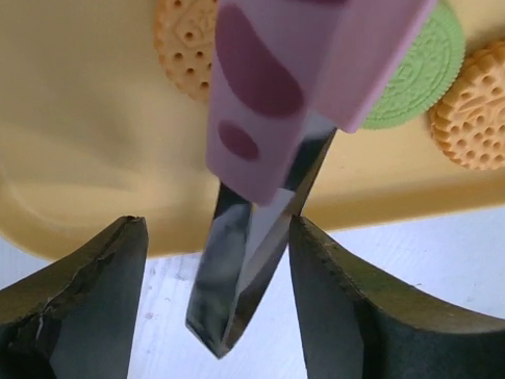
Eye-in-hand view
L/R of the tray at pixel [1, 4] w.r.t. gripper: left
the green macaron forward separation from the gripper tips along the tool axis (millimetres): 31
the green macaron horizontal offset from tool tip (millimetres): right: 65
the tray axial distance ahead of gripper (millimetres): 34
